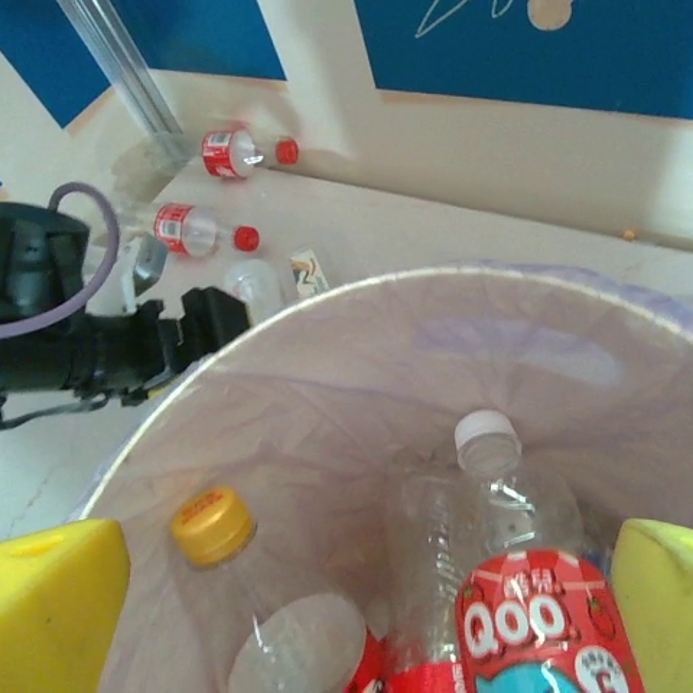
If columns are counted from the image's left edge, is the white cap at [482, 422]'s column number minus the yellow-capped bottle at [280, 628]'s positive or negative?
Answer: positive
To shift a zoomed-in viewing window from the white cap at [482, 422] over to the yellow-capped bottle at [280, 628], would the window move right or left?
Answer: left
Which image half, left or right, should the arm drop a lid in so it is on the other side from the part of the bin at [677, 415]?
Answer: left
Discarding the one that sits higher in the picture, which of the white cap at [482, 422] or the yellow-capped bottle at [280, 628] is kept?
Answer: the yellow-capped bottle
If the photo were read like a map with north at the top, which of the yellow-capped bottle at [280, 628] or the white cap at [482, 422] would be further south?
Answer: the yellow-capped bottle
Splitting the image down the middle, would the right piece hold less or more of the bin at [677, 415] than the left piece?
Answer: more
